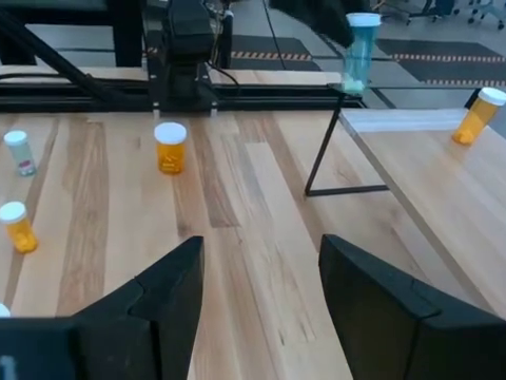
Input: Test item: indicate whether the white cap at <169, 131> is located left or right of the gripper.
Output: Left.
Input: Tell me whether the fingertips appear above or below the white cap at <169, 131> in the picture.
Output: Below.
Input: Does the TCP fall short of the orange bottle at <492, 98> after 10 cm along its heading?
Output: Yes.
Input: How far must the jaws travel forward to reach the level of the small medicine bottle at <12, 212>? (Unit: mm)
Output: 231 mm.
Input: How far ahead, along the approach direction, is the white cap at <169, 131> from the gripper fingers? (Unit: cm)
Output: 39 cm.
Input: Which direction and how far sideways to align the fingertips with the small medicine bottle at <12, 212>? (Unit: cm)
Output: 24 cm left.
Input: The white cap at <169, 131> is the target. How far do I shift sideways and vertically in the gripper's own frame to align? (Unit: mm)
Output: 101 mm left, then 36 mm down.
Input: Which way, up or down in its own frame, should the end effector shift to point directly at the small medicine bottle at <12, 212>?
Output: Down.
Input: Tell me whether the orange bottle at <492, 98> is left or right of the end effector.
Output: Right.
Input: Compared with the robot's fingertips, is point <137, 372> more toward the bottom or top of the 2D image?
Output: Bottom.
